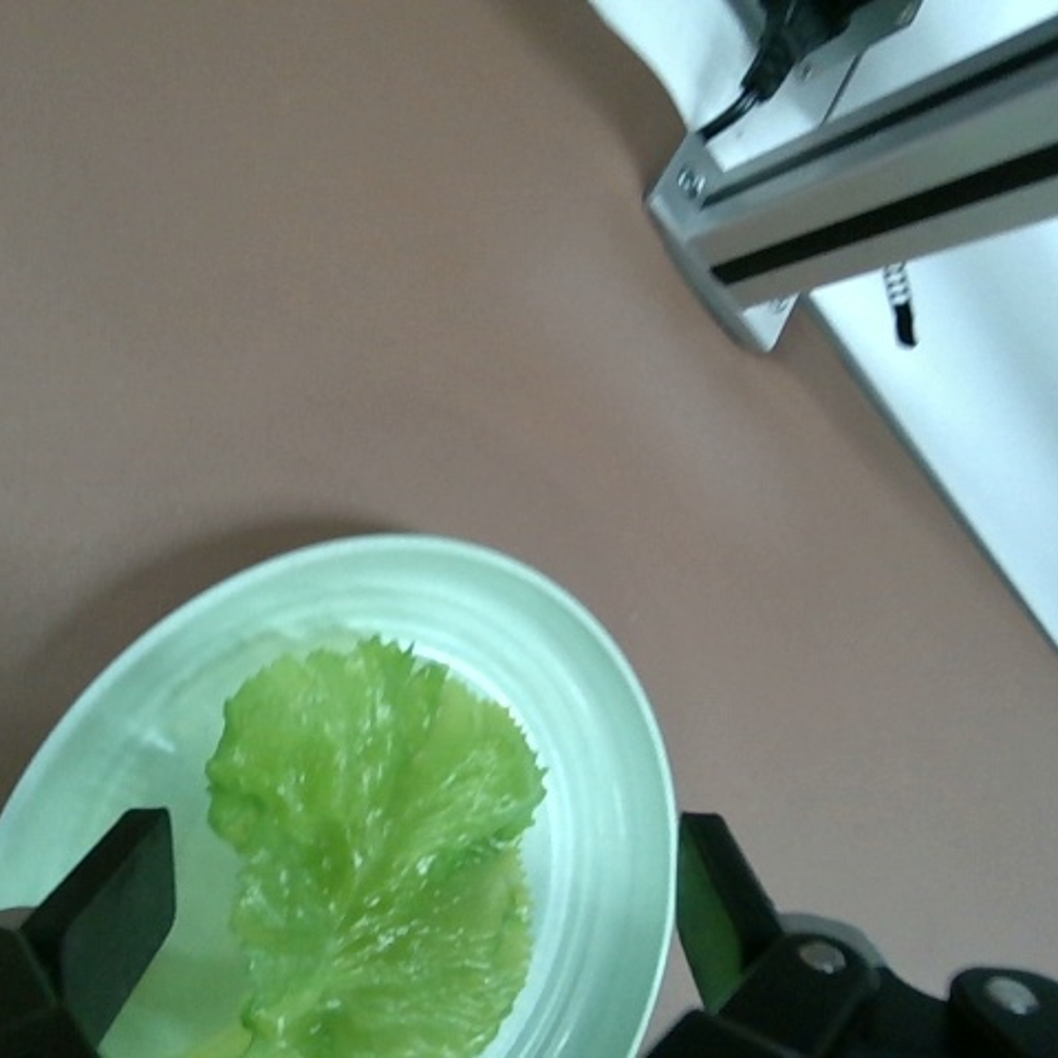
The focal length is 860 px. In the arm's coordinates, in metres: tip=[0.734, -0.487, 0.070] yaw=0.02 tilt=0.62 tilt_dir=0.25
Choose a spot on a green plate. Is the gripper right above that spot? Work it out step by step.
Green plate: pixel (131, 748)
Spot straight below the gripper: (311, 803)
Gap right in the image ≈ -0.041 m
Gap up in the image ≈ 0.019 m
Image right, in the arm's axes = (cos(yaw), sin(yaw)) = (cos(0.02), sin(0.02)) = (1.000, 0.020)
Image up, in the arm's axes = (-sin(yaw), cos(yaw)) = (-0.020, 1.000)
Move = gap right × image right + gap up × image up = -0.041 × (1.000, 0.020) + 0.019 × (-0.020, 1.000) = (-0.041, 0.018) m
Goal = tip + move = (0.734, -0.487) + (-0.041, 0.018) = (0.693, -0.469) m
Length of the move = √((-0.041)² + 0.018²) = 0.045 m
Lined up (within 0.02 m)? 0.045 ≥ 0.02, so no
